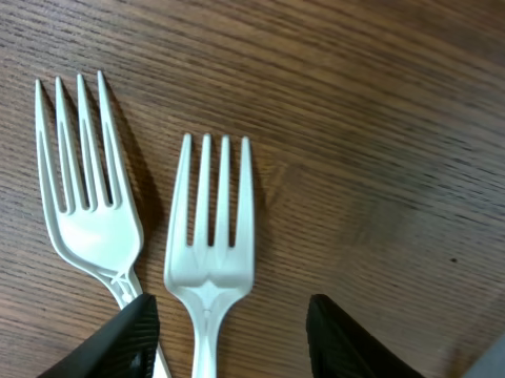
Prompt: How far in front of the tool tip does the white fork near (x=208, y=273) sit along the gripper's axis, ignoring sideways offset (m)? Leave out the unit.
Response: 0.020

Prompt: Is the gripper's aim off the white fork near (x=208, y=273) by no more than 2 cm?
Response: Yep.

